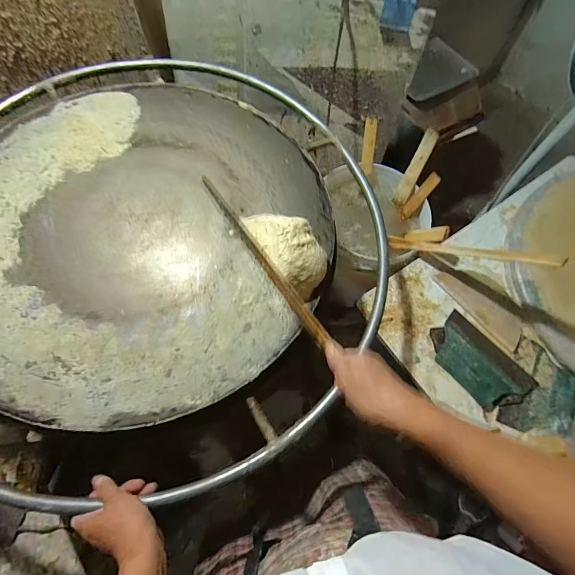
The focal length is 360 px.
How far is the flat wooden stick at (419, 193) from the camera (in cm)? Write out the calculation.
Edges: (438, 175), (401, 218)
Physical span ≈ 13.9 cm
Span in pixels = √((438 − 401)² + (218 − 175)²) = 57 px
Distance from the camera = focal length × physical span ÷ span in pixels = 360 × 13.9 ÷ 57 = 87.8 cm
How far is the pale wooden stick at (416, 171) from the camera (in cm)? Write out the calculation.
Edges: (434, 129), (397, 205)
Physical span ≈ 20.7 cm
Span in pixels = √((434 − 397)² + (205 − 129)²) = 85 px
Distance from the camera = focal length × physical span ÷ span in pixels = 360 × 20.7 ÷ 85 = 87.7 cm
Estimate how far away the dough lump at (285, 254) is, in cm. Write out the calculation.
Edges: (249, 216), (309, 301)
Physical span ≈ 15.9 cm
Span in pixels = √((309 − 249)² + (301 − 216)²) = 104 px
Distance from the camera = focal length × physical span ÷ span in pixels = 360 × 15.9 ÷ 104 = 55.0 cm
